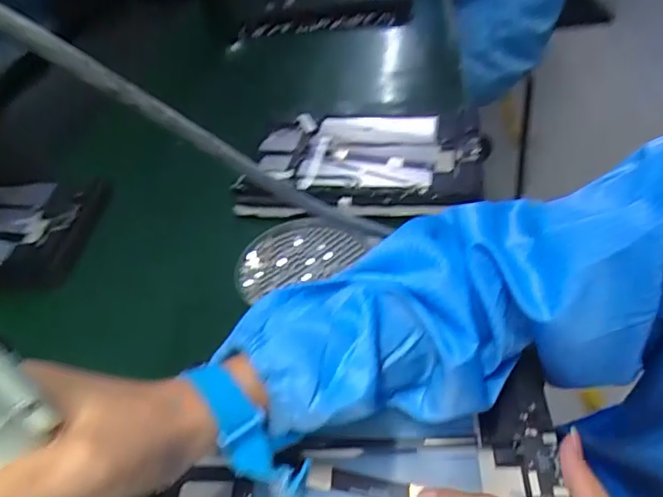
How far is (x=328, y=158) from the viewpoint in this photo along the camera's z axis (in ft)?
1.800

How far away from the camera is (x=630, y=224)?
0.274m

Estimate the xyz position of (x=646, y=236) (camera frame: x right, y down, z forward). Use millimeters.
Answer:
(161, -6, 266)

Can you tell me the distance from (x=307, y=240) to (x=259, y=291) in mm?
69

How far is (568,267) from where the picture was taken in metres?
0.288

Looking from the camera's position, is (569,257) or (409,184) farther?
(409,184)

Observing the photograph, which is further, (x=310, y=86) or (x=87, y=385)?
(x=310, y=86)

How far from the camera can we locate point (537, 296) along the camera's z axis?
0.303 metres

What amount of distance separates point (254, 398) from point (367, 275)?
9.5cm

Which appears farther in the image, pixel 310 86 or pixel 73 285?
pixel 310 86

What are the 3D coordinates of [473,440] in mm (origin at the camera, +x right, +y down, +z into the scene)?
(85, 115, 314)

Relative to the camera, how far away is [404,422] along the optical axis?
0.322 m

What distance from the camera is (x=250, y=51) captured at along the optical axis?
0.862m

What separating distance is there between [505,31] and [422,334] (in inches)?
40.00

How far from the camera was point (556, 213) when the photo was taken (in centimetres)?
31.2

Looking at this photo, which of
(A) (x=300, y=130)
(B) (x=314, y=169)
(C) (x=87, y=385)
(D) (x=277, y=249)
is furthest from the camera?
(A) (x=300, y=130)

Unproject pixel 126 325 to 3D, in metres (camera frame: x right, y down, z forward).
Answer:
(-0.206, 0.077, 0.534)

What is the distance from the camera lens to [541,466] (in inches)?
11.93

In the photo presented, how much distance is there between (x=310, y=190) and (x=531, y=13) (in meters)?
0.908

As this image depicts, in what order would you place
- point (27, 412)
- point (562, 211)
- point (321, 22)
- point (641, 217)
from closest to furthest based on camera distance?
point (27, 412) → point (641, 217) → point (562, 211) → point (321, 22)

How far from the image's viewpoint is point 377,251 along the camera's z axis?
329 millimetres

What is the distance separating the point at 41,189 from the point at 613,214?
57.1cm

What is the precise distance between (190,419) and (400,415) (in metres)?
0.134
